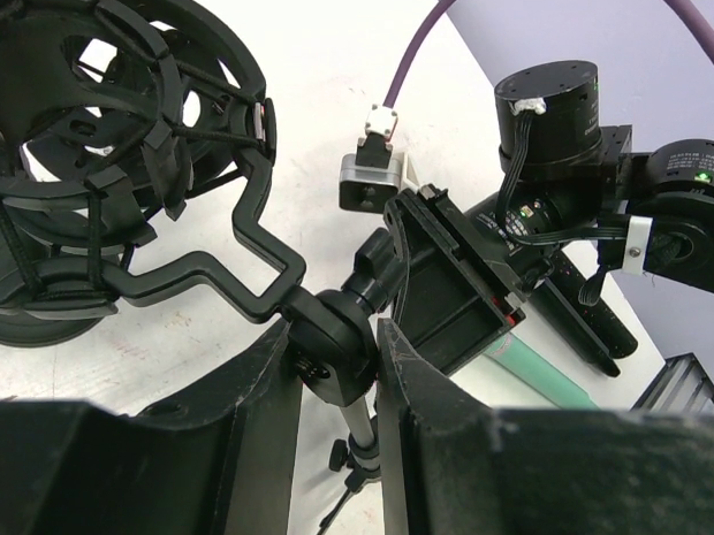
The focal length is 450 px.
1. Work out how far the surface at (44, 322) is from the surface at (139, 396). Use centimetres. Answer in a sentence.
The distance of the surface at (44, 322) from the surface at (139, 396) is about 8.5 cm.
2. The surface at (693, 311) is how far from the camera? Use centimetres. Answer in a sentence.
The surface at (693, 311) has a depth from the camera of 66.3 cm.
3. I wonder if the surface at (700, 478) is further away from the camera than the surface at (445, 344). True or false?
False.
4. What's the distance from my viewpoint to the surface at (139, 396)? Use centimetres. Answer in a sentence.
The surface at (139, 396) is at a depth of 33.8 cm.
5. distance camera the surface at (681, 78)
Use centimetres. Answer in a sentence.
The photo places the surface at (681, 78) at a depth of 57.9 cm.
6. What is the distance between the surface at (681, 78) and the surface at (700, 478), measured point to point? Use centimetres. Answer in a sentence.
The vector from the surface at (681, 78) to the surface at (700, 478) has a length of 72.2 cm.
